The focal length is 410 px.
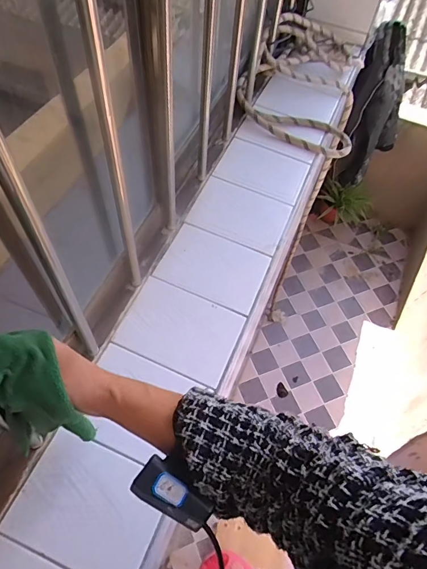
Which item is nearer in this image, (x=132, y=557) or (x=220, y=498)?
(x=220, y=498)

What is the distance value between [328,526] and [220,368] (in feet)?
1.253

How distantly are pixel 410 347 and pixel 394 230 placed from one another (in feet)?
2.748

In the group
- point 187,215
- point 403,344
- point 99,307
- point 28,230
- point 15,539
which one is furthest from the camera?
point 403,344

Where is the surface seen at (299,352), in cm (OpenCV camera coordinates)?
(37.5, 29.6, 176.9)

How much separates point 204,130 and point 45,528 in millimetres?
652

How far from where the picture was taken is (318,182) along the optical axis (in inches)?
49.87

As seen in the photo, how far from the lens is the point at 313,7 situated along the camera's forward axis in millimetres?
1062

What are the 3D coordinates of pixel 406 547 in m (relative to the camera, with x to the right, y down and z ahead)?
(0.102, 0.139, 0.215)

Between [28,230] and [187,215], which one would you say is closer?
[28,230]

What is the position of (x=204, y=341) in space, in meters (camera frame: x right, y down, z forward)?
(-0.014, 0.092, 0.662)

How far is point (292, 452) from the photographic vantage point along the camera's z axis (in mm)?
328

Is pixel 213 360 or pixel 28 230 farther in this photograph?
pixel 213 360

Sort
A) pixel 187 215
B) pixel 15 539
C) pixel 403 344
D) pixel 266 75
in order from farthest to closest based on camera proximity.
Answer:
pixel 403 344 → pixel 266 75 → pixel 187 215 → pixel 15 539

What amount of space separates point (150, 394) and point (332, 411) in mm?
1425

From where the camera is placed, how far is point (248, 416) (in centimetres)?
36.0

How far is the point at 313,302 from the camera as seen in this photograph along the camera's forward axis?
191.9cm

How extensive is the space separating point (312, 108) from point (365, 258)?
3.909 ft

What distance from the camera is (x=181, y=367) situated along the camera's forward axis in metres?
0.633

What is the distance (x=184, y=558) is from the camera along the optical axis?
4.422 feet

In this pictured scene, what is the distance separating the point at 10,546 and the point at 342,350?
1.523 m

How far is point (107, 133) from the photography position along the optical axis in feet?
1.435

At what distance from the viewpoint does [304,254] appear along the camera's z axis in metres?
2.031
